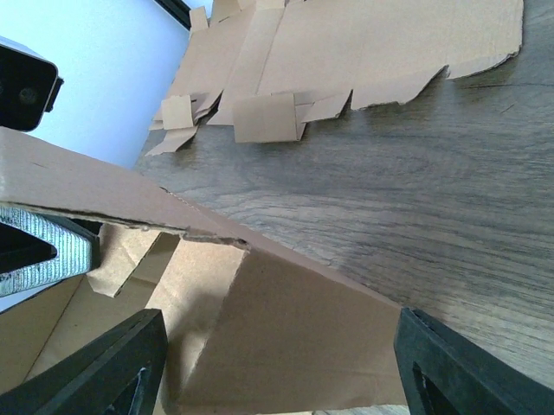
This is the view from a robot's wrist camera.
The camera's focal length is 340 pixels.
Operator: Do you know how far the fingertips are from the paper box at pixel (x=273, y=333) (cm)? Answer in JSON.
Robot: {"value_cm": 1.0}
